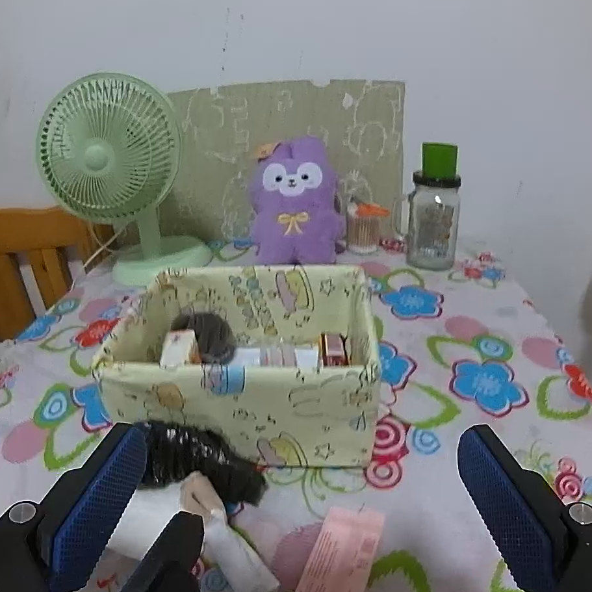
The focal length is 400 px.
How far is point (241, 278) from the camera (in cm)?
37.1
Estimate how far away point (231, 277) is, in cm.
37.1
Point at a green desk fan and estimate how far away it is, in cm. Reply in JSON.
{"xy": [110, 158], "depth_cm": 44.2}
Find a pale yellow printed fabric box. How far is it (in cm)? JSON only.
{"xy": [240, 398], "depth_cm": 25.0}
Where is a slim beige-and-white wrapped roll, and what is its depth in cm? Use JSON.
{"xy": [233, 554], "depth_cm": 20.4}
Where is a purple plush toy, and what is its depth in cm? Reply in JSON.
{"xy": [298, 210], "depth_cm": 57.3}
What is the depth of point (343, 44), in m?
0.544
